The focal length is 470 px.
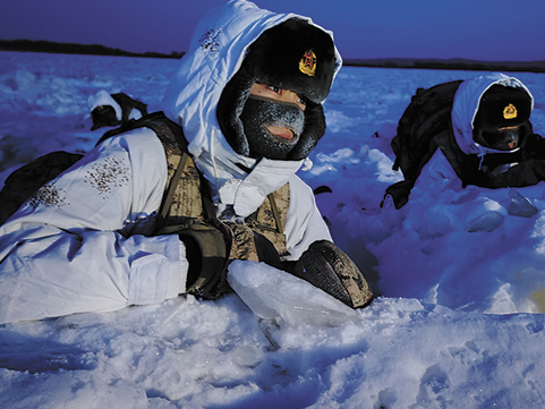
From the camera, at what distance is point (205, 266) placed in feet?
5.25

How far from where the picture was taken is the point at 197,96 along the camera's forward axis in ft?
6.15

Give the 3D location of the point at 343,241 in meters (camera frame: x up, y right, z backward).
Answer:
(-0.28, 0.56, -3.63)

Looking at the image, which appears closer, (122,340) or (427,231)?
(122,340)

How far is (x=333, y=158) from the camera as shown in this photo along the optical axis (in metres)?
5.68

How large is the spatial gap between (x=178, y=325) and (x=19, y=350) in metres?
0.38

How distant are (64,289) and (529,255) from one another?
1753mm

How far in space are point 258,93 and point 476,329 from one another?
1161 millimetres

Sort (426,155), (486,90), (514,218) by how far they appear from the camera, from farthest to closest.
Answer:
(426,155) → (486,90) → (514,218)

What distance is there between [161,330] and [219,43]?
41.7 inches

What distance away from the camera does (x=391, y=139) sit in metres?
6.27

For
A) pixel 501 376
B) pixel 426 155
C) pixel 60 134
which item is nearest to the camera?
pixel 501 376

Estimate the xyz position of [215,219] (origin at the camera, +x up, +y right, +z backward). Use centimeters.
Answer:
(-5, -20, -194)

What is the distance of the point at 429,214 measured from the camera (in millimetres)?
2947

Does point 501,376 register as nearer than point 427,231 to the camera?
Yes

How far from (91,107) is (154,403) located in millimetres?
6505

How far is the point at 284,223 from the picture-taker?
7.20ft

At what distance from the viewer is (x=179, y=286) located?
1.58 metres

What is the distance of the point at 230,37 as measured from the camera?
185 centimetres

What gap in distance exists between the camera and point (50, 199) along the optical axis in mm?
1607

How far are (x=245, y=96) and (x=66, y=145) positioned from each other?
13.1 feet

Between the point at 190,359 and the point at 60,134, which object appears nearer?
the point at 190,359

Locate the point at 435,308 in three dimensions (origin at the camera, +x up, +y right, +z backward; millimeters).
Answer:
(-358, 561, -1569)
